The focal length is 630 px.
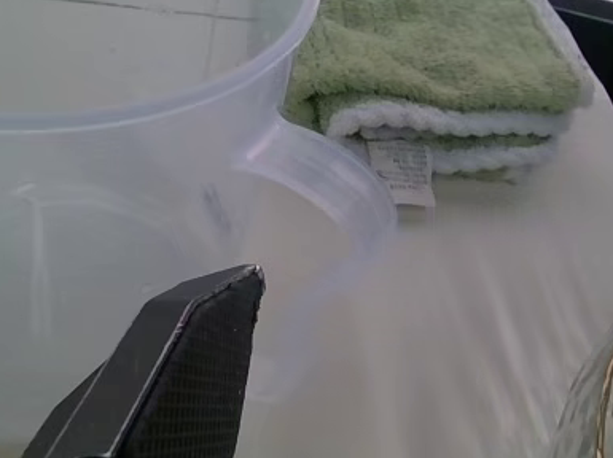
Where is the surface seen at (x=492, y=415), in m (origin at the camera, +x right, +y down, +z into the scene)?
(0.059, 0.060, 0.194)

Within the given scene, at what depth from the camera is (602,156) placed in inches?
11.97

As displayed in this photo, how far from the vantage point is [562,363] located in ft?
0.705

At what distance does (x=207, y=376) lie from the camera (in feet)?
0.246

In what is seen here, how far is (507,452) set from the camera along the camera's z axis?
18.7cm

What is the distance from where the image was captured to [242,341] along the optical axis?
3.50 inches

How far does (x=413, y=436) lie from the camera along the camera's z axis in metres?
0.184

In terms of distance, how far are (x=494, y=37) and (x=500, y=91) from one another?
40 millimetres

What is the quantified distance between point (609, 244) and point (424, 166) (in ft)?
0.295

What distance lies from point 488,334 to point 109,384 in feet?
0.567

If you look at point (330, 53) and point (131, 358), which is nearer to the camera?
point (131, 358)

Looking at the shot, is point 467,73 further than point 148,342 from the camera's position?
Yes

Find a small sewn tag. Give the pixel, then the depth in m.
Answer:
[406,169], 0.250 m

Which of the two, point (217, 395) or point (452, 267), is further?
point (452, 267)

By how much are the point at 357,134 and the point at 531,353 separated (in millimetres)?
106

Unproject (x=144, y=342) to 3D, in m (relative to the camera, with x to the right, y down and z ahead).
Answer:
(-0.017, 0.012, 0.069)

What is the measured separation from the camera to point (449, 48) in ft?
0.876

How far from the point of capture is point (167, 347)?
6.8 centimetres
